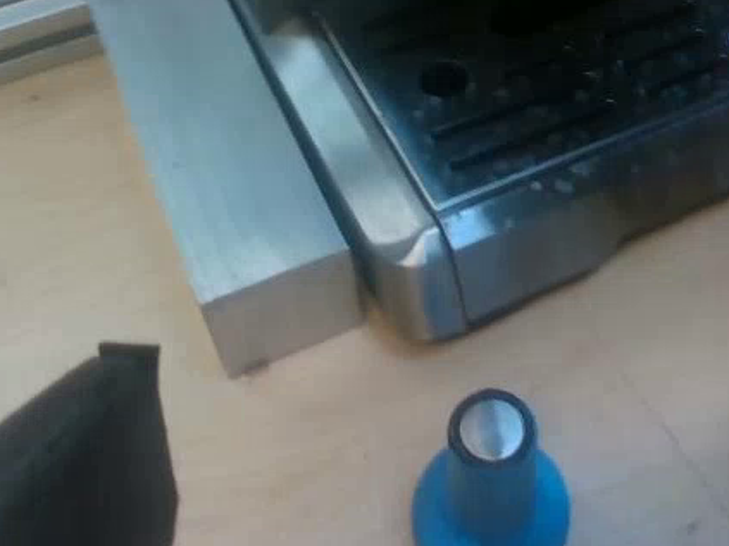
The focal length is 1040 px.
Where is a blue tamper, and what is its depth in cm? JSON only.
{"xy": [492, 495], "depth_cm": 29.3}
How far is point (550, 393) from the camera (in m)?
0.365
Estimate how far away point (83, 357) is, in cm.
37.4
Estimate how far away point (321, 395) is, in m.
0.365
